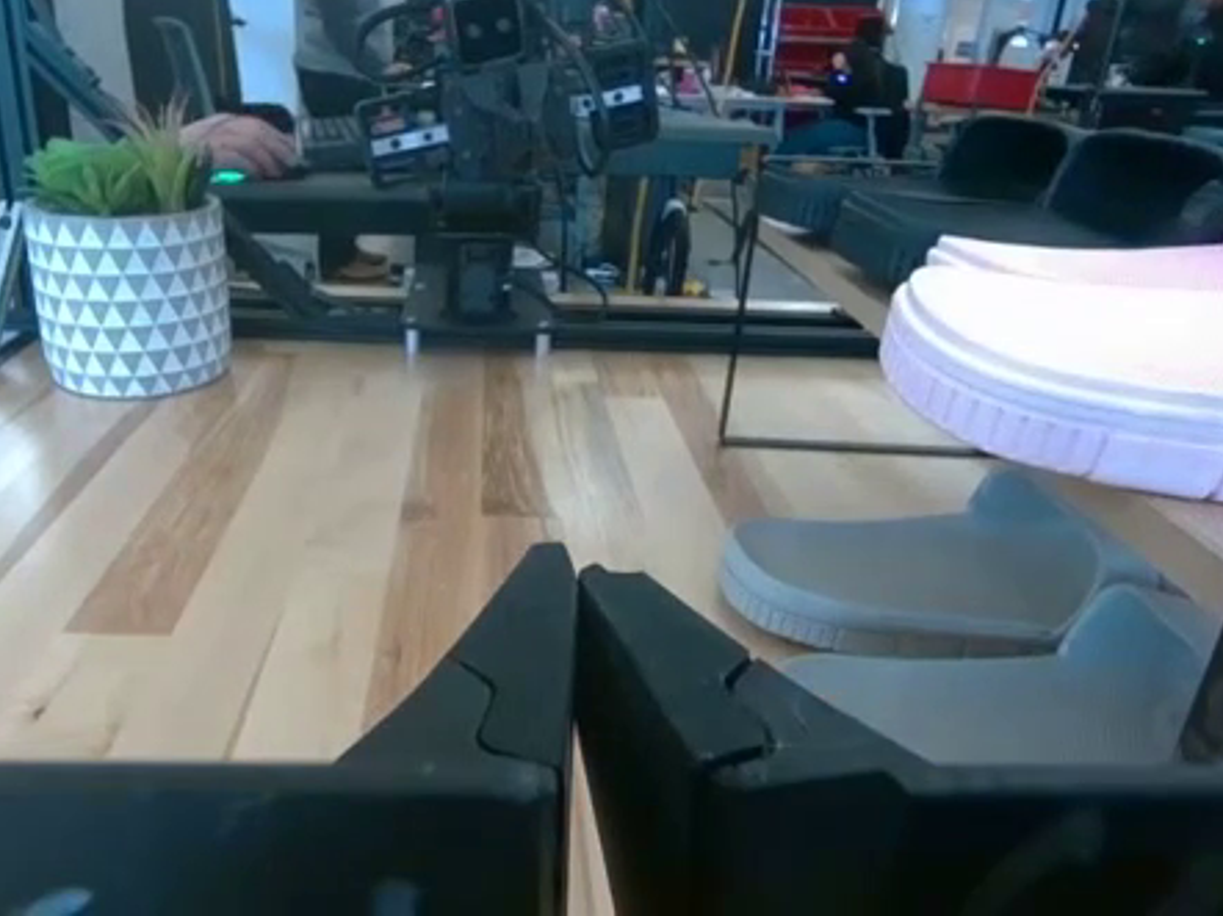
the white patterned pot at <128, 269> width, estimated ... 12 centimetres
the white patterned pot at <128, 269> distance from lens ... 58 centimetres
